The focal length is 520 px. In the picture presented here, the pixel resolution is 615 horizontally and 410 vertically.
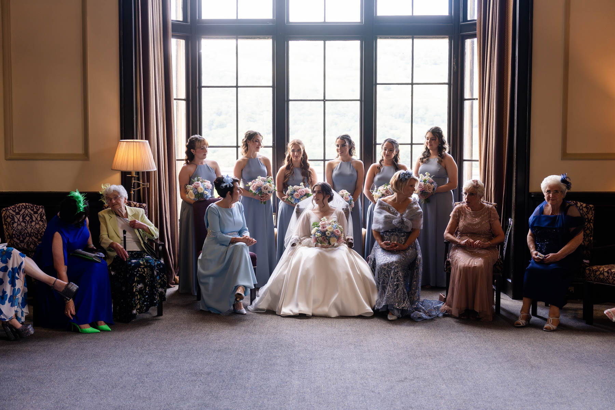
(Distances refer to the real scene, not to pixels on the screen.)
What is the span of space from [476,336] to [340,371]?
4.66 feet

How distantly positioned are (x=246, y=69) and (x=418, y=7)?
7.96 ft

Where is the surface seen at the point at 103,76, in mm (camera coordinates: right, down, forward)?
(-2242, -1410, 5648)

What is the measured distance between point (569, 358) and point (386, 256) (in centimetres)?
180

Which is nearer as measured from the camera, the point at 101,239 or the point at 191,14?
the point at 101,239

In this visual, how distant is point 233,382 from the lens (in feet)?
11.0

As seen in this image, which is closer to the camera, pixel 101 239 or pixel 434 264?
pixel 101 239

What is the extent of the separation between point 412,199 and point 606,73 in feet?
8.18

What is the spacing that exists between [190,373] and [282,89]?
4.29m

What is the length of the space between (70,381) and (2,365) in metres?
0.67

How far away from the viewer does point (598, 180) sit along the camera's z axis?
220 inches

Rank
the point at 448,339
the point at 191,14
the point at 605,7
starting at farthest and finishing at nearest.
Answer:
the point at 191,14
the point at 605,7
the point at 448,339

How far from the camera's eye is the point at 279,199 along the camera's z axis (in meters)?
6.41

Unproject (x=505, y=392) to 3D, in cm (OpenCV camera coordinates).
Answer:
(123, 117, 322)

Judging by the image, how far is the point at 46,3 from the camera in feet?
18.2

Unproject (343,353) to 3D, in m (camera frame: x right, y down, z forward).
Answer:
(0.27, 1.12, 3.88)

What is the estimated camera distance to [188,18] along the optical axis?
22.1ft

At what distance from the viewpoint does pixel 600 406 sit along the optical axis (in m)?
3.03

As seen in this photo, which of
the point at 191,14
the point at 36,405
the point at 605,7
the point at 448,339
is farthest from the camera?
the point at 191,14

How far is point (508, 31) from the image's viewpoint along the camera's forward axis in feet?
19.2

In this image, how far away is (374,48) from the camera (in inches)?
267

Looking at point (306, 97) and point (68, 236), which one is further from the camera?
point (306, 97)

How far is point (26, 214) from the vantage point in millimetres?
5156
